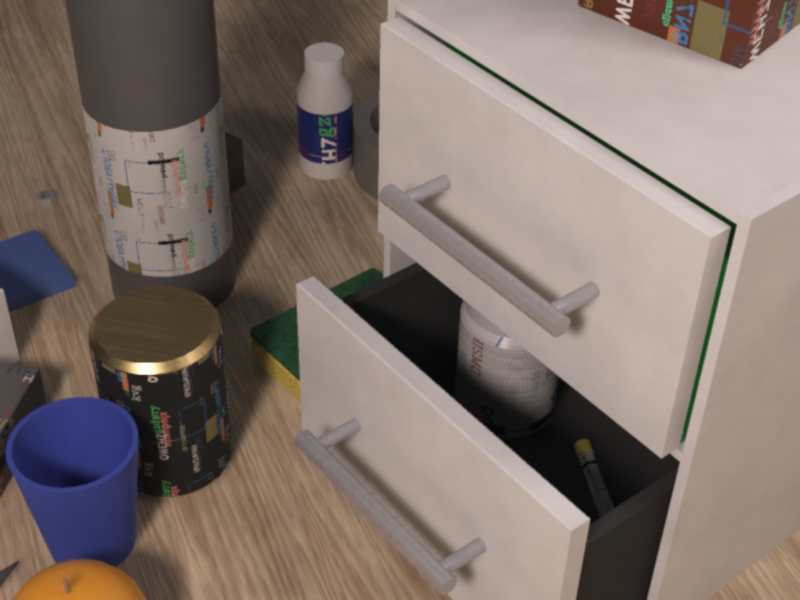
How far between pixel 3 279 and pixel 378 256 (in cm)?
26.8

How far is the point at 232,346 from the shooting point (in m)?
0.87

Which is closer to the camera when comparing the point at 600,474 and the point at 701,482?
the point at 701,482

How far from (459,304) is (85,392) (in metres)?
0.25

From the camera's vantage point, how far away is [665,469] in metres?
0.78

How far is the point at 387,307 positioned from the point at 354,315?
0.228ft

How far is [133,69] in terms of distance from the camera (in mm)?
760

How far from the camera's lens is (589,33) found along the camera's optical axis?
24.50 inches

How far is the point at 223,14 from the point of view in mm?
1223

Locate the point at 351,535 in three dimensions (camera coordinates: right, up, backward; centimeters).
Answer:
(-2.8, -13.7, -75.1)

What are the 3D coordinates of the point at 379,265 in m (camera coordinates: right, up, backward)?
(-0.015, 0.025, -0.941)

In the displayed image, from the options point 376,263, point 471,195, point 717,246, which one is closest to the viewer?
point 717,246

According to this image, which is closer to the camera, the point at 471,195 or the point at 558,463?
the point at 471,195

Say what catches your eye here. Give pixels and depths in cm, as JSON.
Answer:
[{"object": "bottle", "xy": [325, 113], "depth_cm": 98.2}, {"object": "can", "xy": [166, 384], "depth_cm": 70.5}]

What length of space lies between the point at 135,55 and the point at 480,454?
1.055 feet

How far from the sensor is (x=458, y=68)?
0.61 metres

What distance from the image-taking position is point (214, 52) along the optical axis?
0.80 meters

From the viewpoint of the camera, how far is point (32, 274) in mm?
913
